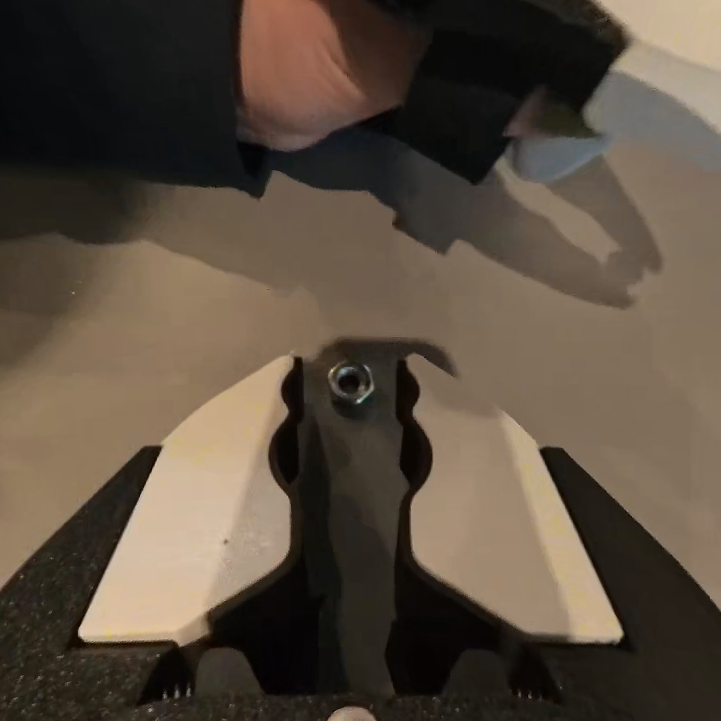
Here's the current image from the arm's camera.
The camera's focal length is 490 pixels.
Checking: how far is the small silver hexagonal nut at 351,383 from my camera right now (mm)?
Answer:
157
Quick one: depth of pixel 536,86 (mm)?
Answer:
96
Pixel 271,454 is how far from pixel 39,666 (mm)?
Answer:
46
whats closer to the camera pixel 111,496 or pixel 39,666
Answer:
pixel 39,666
Which has more distance from the camera: pixel 31,412 or pixel 271,454?
Answer:
pixel 31,412
Find the distance between the small silver hexagonal nut at 351,383 and pixel 433,568. Answer in mm.
Answer:
93
Along the viewing direction, how far away is pixel 433,568 (mm)?
Answer:
68
